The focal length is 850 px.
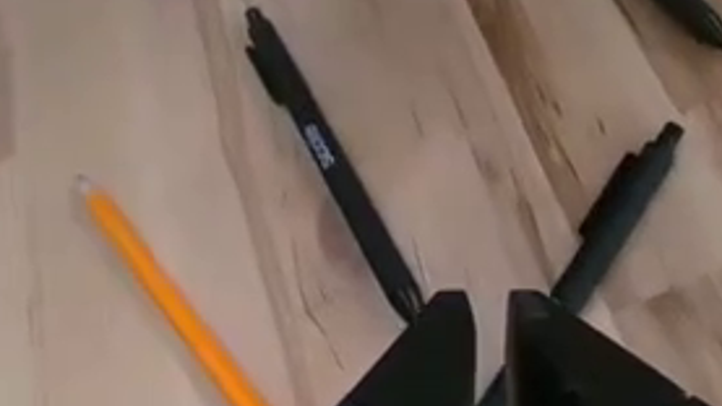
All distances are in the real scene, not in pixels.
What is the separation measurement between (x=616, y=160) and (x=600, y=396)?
18.3 cm

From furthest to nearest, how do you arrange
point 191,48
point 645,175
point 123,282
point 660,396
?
point 191,48, point 123,282, point 645,175, point 660,396

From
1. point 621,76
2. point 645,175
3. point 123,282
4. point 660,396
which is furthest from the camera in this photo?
point 123,282

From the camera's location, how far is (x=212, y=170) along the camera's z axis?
0.30m

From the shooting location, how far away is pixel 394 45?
0.29m

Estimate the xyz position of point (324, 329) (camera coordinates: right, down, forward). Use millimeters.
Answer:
(-10, 38, 255)

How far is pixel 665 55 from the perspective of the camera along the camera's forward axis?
0.26 meters

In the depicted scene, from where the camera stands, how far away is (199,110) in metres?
0.31

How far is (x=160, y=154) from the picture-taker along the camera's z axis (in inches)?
12.07

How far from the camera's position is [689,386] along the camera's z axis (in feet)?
0.70

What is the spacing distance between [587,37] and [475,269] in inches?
3.36

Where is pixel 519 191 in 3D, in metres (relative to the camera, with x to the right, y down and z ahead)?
(0.048, -0.004, 0.253)

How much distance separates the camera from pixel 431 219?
259 mm

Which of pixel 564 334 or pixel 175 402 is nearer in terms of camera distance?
pixel 564 334

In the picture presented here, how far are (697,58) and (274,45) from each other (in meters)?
0.14

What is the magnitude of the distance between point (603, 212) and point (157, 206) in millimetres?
151

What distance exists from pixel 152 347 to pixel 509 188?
0.12 m

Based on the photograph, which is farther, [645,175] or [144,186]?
[144,186]

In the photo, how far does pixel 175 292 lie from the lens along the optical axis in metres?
0.28

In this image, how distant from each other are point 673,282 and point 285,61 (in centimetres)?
15.2

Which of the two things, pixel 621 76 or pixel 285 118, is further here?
pixel 285 118

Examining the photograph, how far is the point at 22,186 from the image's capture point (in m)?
0.32

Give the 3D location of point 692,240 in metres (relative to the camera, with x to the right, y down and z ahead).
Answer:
(0.092, 0.010, 0.229)
